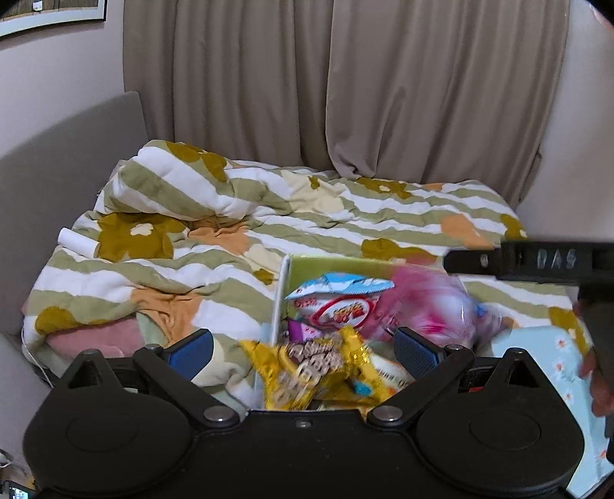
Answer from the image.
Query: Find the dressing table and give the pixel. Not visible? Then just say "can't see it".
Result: can't see it
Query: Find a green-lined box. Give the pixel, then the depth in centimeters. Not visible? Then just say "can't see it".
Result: [330, 263], 36.8 cm
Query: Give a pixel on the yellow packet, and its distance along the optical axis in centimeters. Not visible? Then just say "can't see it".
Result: [315, 369], 19.7 cm
